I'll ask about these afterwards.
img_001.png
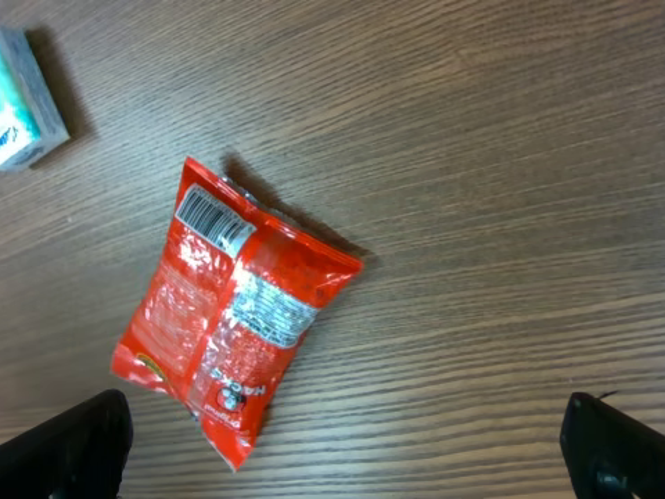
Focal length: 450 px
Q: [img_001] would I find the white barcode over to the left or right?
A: Left.
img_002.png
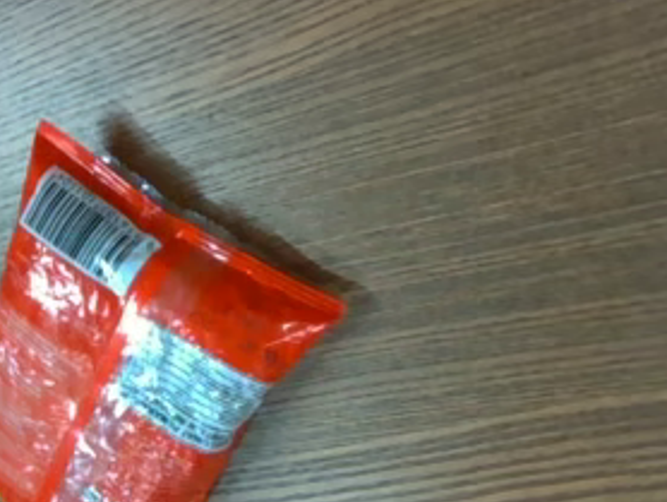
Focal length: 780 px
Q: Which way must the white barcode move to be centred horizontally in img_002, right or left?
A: Right.
